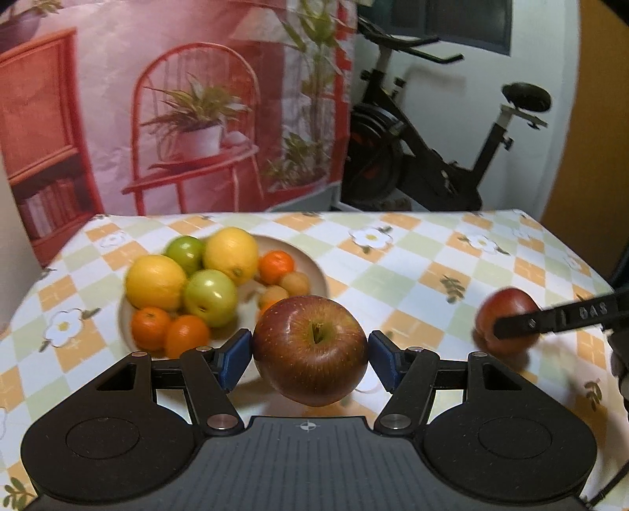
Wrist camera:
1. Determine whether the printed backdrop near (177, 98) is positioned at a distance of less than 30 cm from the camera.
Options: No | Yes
No
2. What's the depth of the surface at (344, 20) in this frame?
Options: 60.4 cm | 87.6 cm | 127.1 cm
87.6 cm
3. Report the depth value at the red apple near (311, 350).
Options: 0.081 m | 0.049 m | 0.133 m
0.133 m
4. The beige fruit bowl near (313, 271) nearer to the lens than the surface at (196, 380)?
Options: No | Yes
No
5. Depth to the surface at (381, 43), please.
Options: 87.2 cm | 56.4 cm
87.2 cm
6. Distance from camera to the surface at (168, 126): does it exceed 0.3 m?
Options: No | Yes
Yes
